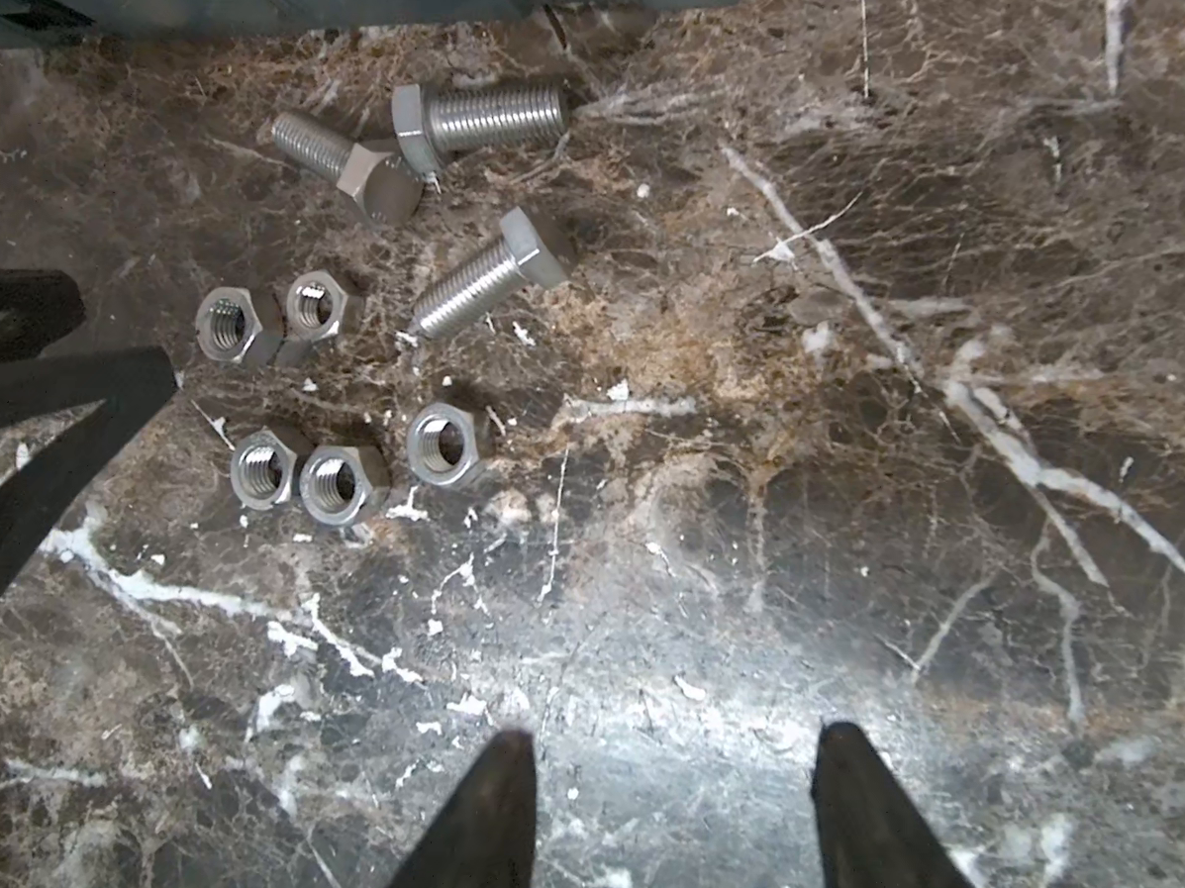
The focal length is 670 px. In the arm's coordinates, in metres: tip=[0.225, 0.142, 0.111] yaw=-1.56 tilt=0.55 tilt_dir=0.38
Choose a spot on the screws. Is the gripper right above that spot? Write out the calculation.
Screws: pixel (487, 271)
Going straight down, the gripper lands at: (754, 587)
Offset right in the picture ≈ -0.079 m
Offset up in the picture ≈ 0.086 m
Picture right, in the arm's axes = (cos(yaw), sin(yaw)) = (cos(-1.56), sin(-1.56)) = (0.011, -1.000)
Picture up, in the arm's axes = (-sin(yaw), cos(yaw)) = (1.000, 0.011)
Move = offset right × picture right + offset up × picture up = -0.079 × (0.011, -1.000) + 0.086 × (1.000, 0.011) = (0.085, 0.080) m
Target = tip + move = (0.225, 0.142) + (0.085, 0.080) = (0.310, 0.222) m
Length of the move = √(0.085² + 0.080²) = 0.117 m
Lined up (within 0.02 m)? 0.117 ≥ 0.02, so no
